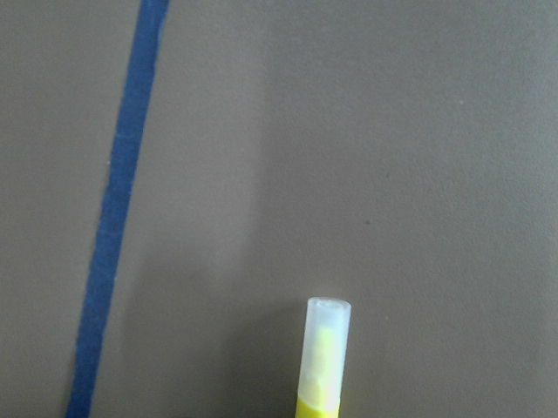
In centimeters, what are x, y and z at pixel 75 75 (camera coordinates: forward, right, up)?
(14.7, -7.5, 4.8)

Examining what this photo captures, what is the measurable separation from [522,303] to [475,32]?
104 mm

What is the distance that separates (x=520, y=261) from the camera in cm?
15.3

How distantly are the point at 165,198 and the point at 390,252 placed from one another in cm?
8.7

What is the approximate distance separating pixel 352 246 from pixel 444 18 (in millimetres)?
91

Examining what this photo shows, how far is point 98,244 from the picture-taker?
0.151 metres

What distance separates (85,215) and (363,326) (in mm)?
112

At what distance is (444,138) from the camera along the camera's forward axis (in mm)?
150

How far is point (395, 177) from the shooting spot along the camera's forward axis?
0.494ft

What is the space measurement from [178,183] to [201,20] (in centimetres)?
6.0

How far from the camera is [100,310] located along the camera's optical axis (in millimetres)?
152

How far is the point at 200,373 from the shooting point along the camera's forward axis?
6.06 inches

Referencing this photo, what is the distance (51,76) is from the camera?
0.482ft

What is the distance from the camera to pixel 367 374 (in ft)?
0.508

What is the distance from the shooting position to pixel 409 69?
148 millimetres

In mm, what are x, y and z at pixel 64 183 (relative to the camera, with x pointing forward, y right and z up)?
(149, -80, 9)

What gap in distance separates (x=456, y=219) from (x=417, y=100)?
0.153ft

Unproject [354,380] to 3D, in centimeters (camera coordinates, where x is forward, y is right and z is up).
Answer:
(15.5, 2.9, -6.7)
